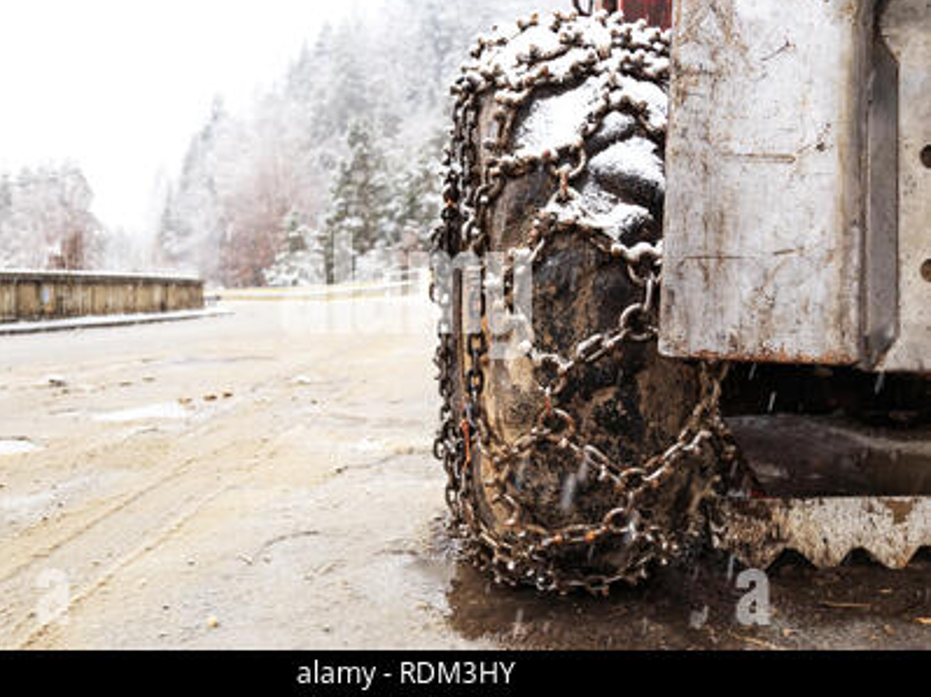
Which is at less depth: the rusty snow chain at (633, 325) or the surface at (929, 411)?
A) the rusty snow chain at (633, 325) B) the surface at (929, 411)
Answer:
A)
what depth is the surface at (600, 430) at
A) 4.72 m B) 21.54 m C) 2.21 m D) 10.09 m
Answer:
C)
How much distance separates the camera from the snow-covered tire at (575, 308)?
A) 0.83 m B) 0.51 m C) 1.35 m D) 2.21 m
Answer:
D)
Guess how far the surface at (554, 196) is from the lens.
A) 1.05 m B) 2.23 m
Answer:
B)
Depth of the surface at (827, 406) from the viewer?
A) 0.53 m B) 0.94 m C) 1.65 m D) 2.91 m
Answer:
D)
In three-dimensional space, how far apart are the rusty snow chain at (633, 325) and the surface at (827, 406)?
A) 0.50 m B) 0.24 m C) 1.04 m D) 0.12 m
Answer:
C)
